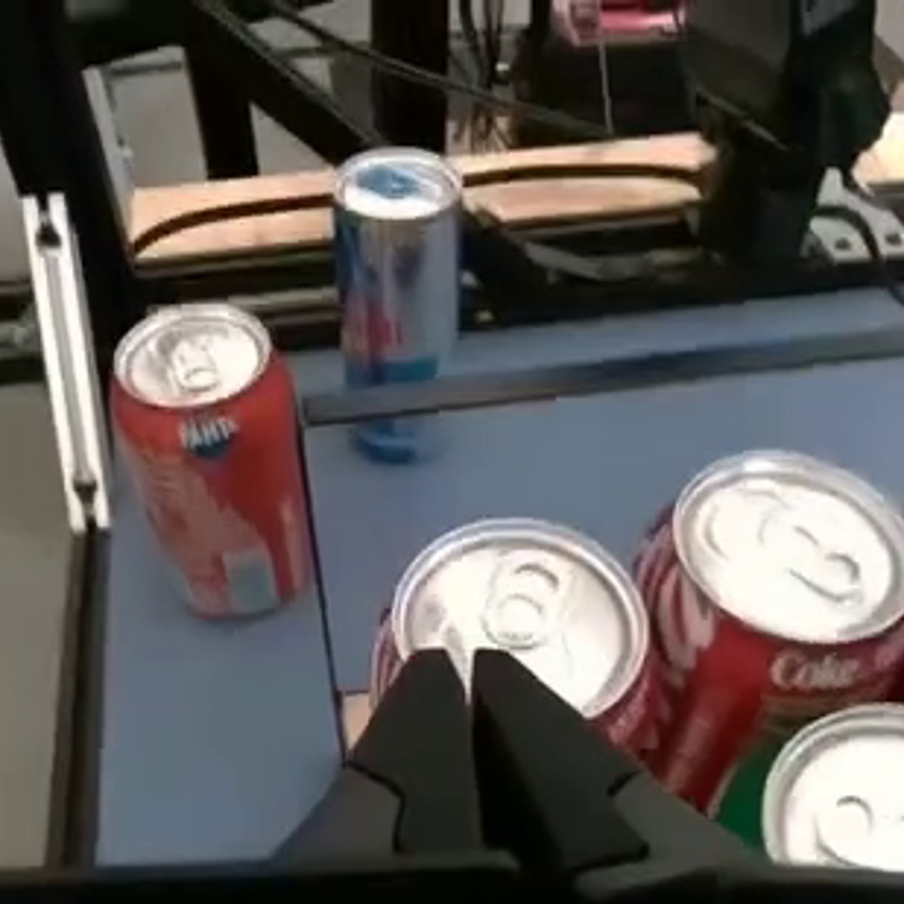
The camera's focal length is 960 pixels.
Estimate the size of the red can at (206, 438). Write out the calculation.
Actual span ≈ 12.4 cm
Edges: (192, 304), (225, 615)
Apparent span = √((225 - 192)² + (615 - 304)²) = 313 px
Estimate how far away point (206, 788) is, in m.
0.355
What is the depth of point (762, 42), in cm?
44.8
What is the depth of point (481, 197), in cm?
57.6
